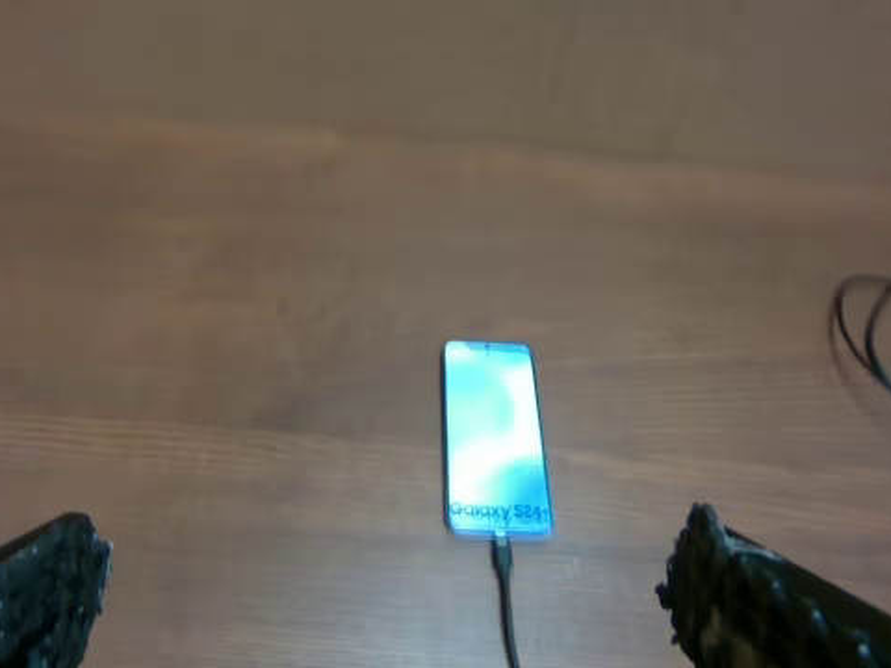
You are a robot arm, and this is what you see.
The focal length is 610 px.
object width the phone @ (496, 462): 0.072 m
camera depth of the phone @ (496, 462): 0.445 m
